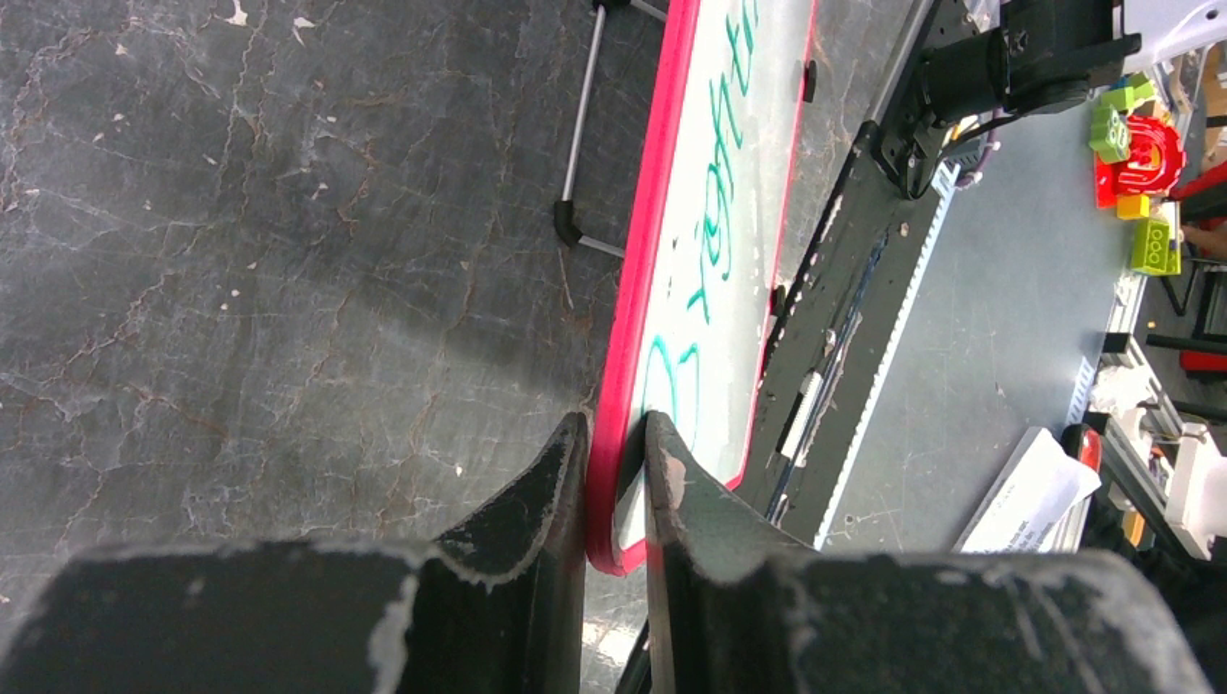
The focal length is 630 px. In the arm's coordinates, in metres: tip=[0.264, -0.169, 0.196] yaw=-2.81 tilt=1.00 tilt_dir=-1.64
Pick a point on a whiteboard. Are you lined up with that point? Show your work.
Whiteboard: pixel (688, 336)
Where the gripper would land if it went straight down: (418, 387)
Error right in the image ≈ 0.029 m
Error up in the image ≈ 0.022 m
Image right, in the arm's axes = (cos(yaw), sin(yaw)) = (cos(-2.81), sin(-2.81)) = (-0.946, -0.326)
Image up, in the arm's axes = (-sin(yaw), cos(yaw)) = (0.326, -0.946)
Move = error right * image right + error up * image up = 0.029 * (-0.946, -0.326) + 0.022 * (0.326, -0.946) = (-0.020, -0.030) m
Goal = tip + move = (0.264, -0.169) + (-0.020, -0.030) = (0.244, -0.199) m
Length of the move = sqrt((-0.020)^2 + (-0.030)^2) = 0.036 m
Lined up (within 0.02 m)? 0.036 >= 0.02, so no
